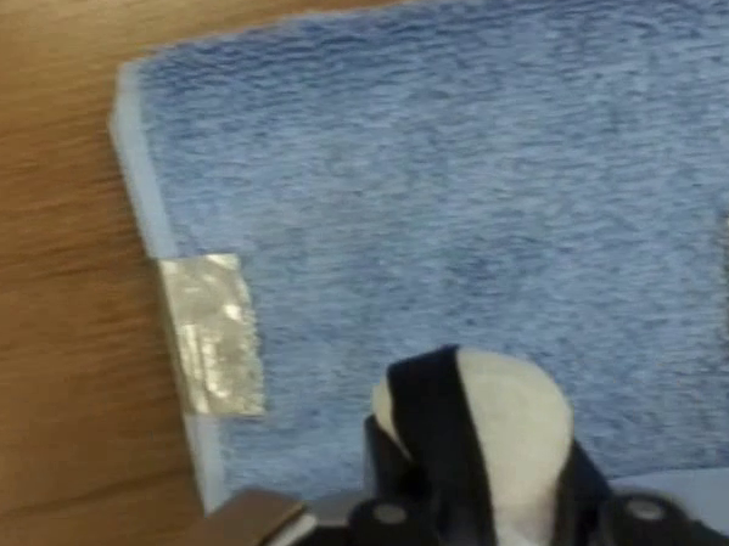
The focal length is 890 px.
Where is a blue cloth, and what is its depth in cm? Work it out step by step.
Pixel: (464, 164)
Opposite edges: (147, 248), (727, 220)
Span in the image = sqrt((727 - 147)^2 + (248 - 220)^2) = 581 px
Actual span ≈ 16.1 cm
Depth = focal length * actual span / span in the image = 890 * 16.1 / 581 = 24.7 cm
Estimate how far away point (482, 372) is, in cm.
16.2
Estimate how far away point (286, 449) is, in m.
0.28
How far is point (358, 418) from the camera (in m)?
0.27
